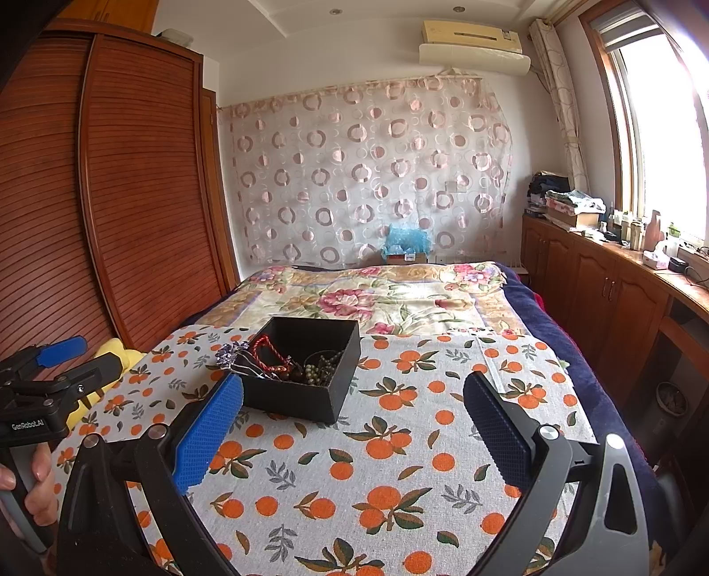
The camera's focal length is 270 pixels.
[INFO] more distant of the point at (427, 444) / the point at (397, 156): the point at (397, 156)
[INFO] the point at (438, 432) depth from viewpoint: 24cm
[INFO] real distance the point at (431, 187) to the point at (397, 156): 35cm
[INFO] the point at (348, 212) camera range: 206cm
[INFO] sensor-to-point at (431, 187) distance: 189cm
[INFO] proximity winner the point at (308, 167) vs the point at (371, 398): the point at (371, 398)
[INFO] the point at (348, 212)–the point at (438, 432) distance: 200cm
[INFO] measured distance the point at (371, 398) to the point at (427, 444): 9cm
